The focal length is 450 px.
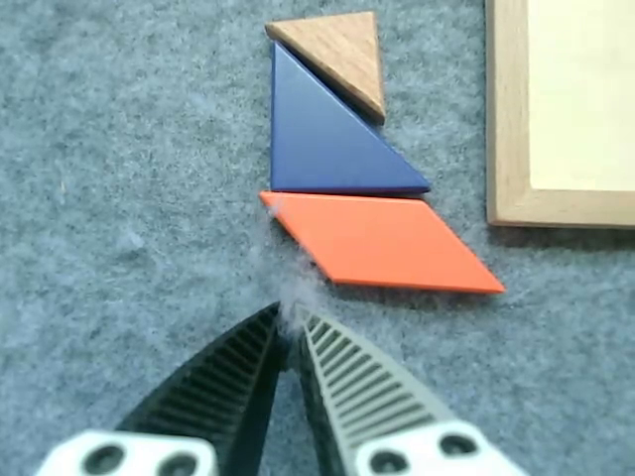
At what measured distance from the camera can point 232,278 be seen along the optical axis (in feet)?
0.445

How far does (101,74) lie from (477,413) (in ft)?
0.510

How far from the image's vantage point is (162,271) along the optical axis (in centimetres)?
13.7

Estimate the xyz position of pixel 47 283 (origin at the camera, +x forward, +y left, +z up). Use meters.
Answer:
(0.139, 0.083, -0.014)

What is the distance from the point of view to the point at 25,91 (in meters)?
0.147

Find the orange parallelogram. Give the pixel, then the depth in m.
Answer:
(383,243), 0.125 m

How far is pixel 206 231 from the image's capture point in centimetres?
13.8

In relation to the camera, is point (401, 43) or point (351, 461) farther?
point (401, 43)

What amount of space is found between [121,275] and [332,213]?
0.222ft

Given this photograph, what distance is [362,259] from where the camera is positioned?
0.125 meters

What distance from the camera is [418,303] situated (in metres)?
0.132

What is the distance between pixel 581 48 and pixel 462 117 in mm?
40

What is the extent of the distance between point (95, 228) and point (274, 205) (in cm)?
5.8

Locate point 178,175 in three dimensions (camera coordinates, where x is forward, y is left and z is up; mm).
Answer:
(141, 44, 20)

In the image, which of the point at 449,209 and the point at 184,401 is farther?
the point at 449,209

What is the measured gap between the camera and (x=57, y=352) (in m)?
0.136

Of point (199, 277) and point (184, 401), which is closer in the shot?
point (184, 401)

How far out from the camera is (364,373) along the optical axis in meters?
0.097
